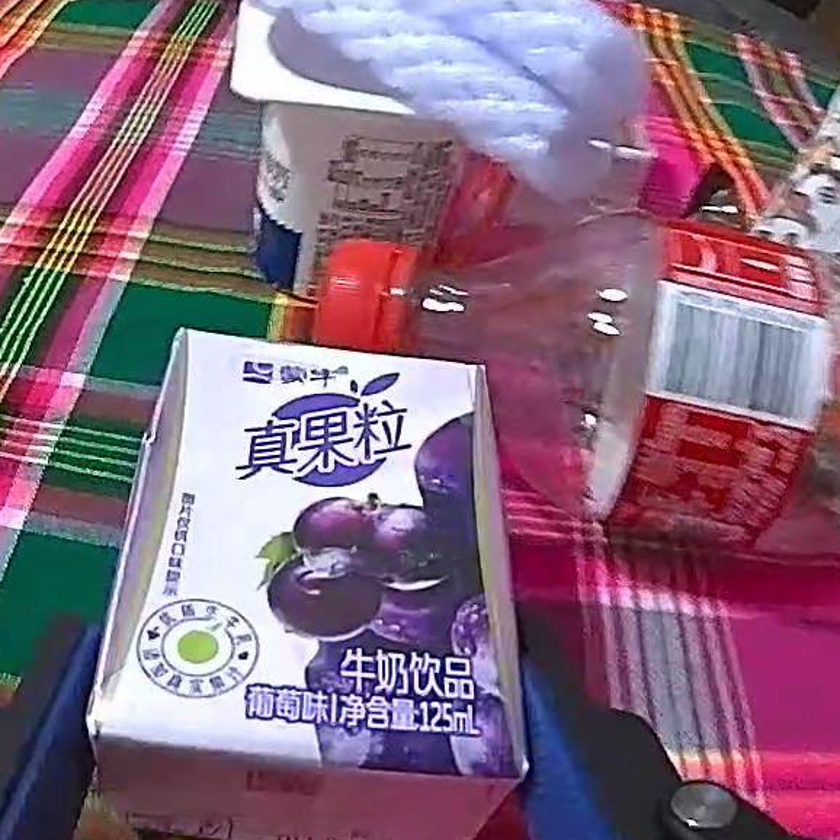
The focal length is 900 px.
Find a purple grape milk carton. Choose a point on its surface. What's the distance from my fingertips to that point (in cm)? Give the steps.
Where the fingertips would meet: at (303, 633), depth ≈ 13.1 cm
Purple grape milk carton: at (310, 631), depth ≈ 10.4 cm
Ahead = object depth − fingertip depth = 10.4 − 13.1 = -2.7 cm
Right of the fingertips ≈ 0.1 cm
Down from the fingertips ≈ -0.7 cm
Straight-line distance = √(ahead² + right² + down²) = √((-2.7)² + 0.1² + (-0.7)²) = 2.8 cm
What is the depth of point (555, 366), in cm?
15.0
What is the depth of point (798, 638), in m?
0.159
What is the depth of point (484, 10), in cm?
15.4
